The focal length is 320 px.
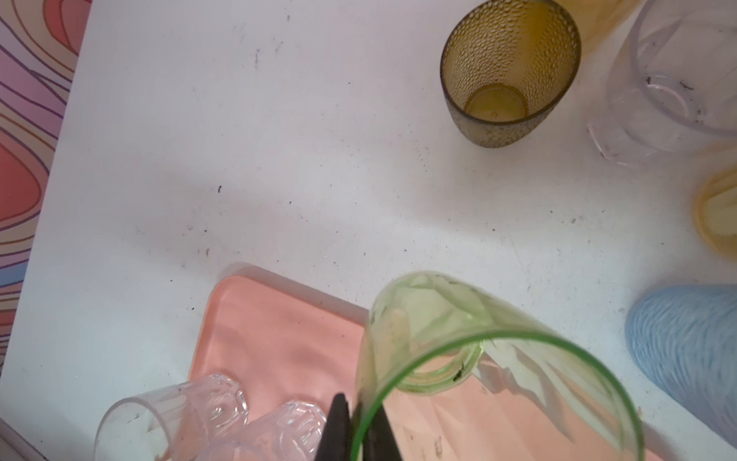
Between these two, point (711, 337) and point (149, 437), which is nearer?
point (711, 337)

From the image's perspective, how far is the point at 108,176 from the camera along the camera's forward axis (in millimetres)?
389

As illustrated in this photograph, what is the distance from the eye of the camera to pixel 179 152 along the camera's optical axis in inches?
14.07

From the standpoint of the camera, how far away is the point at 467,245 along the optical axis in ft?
0.855

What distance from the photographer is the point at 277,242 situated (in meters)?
0.311

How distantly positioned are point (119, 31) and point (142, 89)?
9.8 cm

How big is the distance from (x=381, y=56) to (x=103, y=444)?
379mm

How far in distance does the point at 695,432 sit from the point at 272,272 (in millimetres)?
322

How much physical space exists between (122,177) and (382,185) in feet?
1.085

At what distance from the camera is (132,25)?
0.399 meters

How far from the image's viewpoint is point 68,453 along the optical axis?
37.1 centimetres

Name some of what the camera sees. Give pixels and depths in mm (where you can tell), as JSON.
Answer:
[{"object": "brown glass", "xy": [507, 69]}, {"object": "blue glass", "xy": [730, 364]}, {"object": "green glass", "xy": [483, 364]}, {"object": "tray", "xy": [269, 329], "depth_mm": 302}]

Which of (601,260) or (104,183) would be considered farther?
(104,183)

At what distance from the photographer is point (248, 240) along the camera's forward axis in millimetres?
321

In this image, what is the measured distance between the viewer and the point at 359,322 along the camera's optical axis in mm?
278

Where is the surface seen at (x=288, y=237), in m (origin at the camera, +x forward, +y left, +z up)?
(0.308, 0.079, -0.006)

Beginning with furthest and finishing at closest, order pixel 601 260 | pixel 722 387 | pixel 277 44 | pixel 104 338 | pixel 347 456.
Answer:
pixel 104 338 > pixel 277 44 > pixel 601 260 > pixel 722 387 > pixel 347 456

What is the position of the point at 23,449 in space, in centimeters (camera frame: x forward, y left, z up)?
(39.4, 44.8, -26.6)
